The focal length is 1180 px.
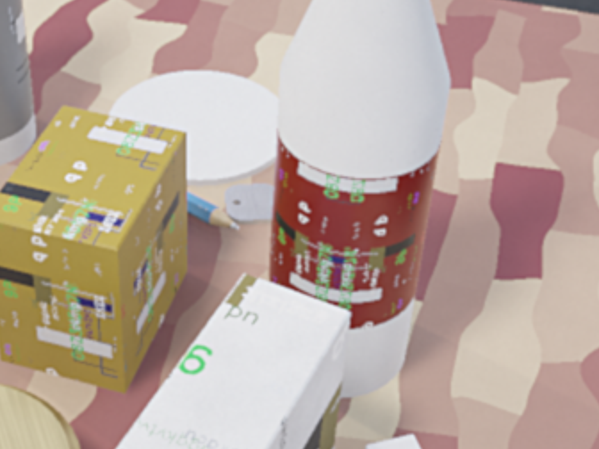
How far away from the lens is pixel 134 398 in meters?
0.478

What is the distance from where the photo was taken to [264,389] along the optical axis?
1.225ft

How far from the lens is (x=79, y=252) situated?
0.433 metres

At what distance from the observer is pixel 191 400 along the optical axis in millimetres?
368

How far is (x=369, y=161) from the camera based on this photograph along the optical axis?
0.405 m

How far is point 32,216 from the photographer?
1.433ft

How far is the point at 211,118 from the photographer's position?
61.7cm

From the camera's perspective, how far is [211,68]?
659 millimetres

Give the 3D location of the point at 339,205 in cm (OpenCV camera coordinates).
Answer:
(1.4, -0.7, 41.9)

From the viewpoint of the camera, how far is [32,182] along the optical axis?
452 mm

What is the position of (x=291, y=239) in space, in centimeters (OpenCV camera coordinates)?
(-0.3, 0.6, 44.2)

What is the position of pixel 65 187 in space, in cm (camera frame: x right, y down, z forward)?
(-9.0, -1.4, 45.0)
